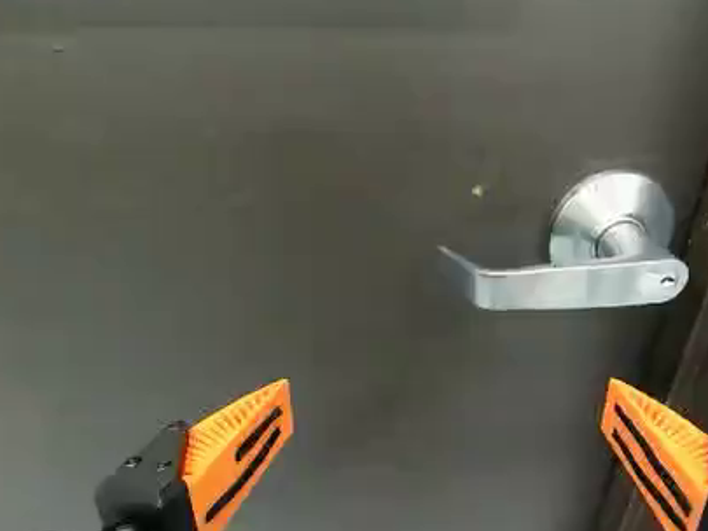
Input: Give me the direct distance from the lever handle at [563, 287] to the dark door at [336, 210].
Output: 5.8 inches
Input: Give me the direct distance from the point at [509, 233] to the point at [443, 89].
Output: 3.8 inches
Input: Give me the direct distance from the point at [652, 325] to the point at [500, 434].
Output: 6.1 inches
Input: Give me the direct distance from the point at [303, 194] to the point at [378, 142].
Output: 2.2 inches
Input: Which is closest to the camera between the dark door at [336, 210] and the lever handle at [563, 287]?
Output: the lever handle
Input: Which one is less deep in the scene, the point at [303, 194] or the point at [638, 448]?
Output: the point at [638, 448]
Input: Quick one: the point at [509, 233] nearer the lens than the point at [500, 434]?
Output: yes
